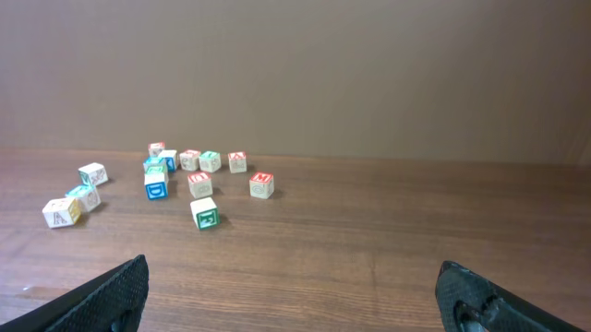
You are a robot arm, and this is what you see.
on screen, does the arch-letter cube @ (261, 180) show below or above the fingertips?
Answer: Above.
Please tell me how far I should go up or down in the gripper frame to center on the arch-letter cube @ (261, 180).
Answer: Down 0.151 metres.
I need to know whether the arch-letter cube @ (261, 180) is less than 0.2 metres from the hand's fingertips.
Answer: No.
